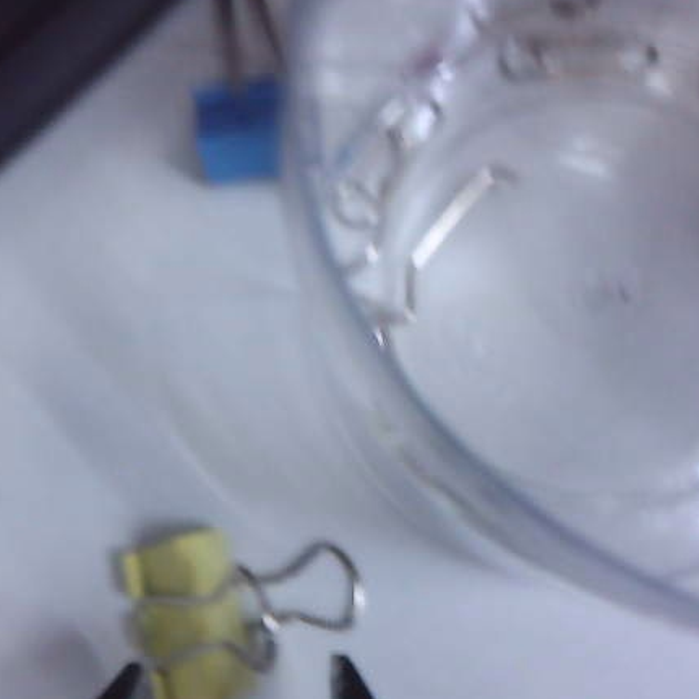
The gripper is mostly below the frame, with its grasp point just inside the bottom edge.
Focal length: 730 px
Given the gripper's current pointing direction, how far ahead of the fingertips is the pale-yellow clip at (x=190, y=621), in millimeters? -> 23 mm
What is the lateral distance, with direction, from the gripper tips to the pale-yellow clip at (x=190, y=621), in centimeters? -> Left 1.1 cm
